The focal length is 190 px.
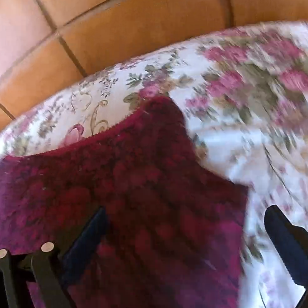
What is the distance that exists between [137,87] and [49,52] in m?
0.32

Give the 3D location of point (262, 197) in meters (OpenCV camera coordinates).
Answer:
(0.092, 0.038, 0.144)

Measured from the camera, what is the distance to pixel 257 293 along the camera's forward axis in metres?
0.10

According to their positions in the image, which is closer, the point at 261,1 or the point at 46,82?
the point at 261,1

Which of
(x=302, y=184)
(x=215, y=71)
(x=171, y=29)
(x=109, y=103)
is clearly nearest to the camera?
(x=302, y=184)

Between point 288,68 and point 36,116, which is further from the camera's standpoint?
point 36,116

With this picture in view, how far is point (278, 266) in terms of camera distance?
0.350 feet

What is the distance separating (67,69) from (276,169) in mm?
521

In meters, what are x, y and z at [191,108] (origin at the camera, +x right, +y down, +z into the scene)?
(0.045, -0.057, 0.231)

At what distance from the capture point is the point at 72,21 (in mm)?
336

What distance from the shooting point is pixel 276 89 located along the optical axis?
20.0cm

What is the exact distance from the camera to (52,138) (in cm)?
31.8

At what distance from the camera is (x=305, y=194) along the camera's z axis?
0.13 meters

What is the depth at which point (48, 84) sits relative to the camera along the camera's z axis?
48.5cm

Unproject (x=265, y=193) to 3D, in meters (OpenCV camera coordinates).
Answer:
(0.096, 0.035, 0.145)

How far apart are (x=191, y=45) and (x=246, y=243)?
32.5 cm

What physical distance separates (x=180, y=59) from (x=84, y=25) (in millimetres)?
257

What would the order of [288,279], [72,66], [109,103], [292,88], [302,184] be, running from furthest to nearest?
1. [72,66]
2. [109,103]
3. [292,88]
4. [302,184]
5. [288,279]

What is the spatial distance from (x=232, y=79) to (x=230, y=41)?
0.11 metres

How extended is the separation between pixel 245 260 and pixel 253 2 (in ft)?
1.55

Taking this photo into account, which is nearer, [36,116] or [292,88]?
[292,88]

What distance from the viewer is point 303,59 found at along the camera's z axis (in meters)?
0.21

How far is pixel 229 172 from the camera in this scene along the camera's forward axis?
17.1cm
